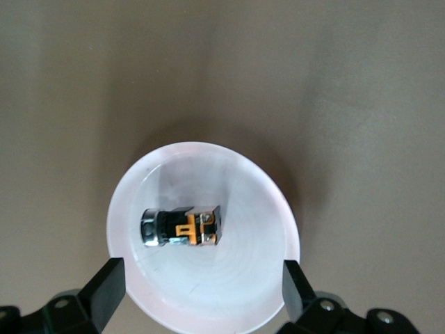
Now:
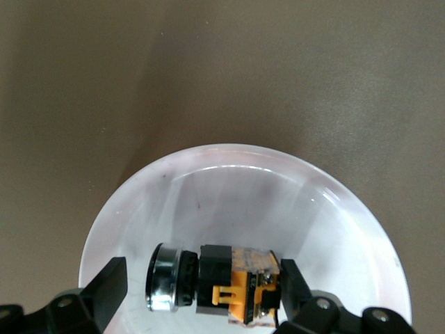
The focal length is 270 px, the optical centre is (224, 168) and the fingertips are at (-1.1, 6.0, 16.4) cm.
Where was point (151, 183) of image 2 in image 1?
[139, 174]
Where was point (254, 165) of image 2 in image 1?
[200, 154]
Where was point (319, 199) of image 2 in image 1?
[241, 171]
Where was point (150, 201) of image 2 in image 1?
[141, 186]
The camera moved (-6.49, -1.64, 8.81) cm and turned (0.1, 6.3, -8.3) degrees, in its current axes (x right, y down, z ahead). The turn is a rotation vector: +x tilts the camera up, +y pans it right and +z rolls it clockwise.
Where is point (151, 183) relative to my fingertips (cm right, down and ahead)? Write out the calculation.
In image 1: (139, 174)
Lens distortion: small
Without the rotation = (139, 174) rotated by (-0.1, -6.3, 8.3) degrees = (105, 160)
Disparity in x = 105 − 151 = -46 px
Pixels from centre = 105 − 224 = -119 px
Depth = (focal length × move right − pixels from centre × move ahead) / disparity = (270 × (-6.49) − (-119) × 8.81) / (-46) = (-1752.3 − (-1048.39)) / (-46) = -703.91 / (-46) = 15.3 cm
Right of the camera = (x − centre x) × depth / focal length = (151 − 224) × 15.3 / 270 = -4.1 cm
Down from the camera = (y − centre y) × depth / focal length = (183 − 168) × 15.3 / 270 = 0.8 cm
From the fingertips = (right, down, depth) − fingertips = (-4.1, 0.8, 15.3) − (-1.1, 6.0, 16.4) = (-3.0, -5.2, -1.1) cm
Between the fingers? no
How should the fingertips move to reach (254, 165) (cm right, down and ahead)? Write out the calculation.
In image 1: (200, 154)
Lens distortion: small
Without the rotation = (200, 154) rotated by (-0.1, -6.3, 8.3) degrees = (172, 149)
Disparity in x = 172 − 254 = -82 px
Pixels from centre = 172 − 224 = -52 px
Depth = (focal length × move right − pixels from centre × move ahead) / disparity = (270 × (-6.49) − (-52) × 8.81) / (-82) = (-1752.3 − (-458.12)) / (-82) = -1294.18 / (-82) = 15.8 cm
Right of the camera = (x − centre x) × depth / focal length = (254 − 224) × 15.8 / 270 = 1.8 cm
Down from the camera = (y − centre y) × depth / focal length = (165 − 168) × 15.8 / 270 = -0.2 cm
From the fingertips = (right, down, depth) − fingertips = (1.8, -0.2, 15.8) − (-1.1, 6.0, 16.4) = (2.9, -6.2, -0.6) cm
Between the fingers? no
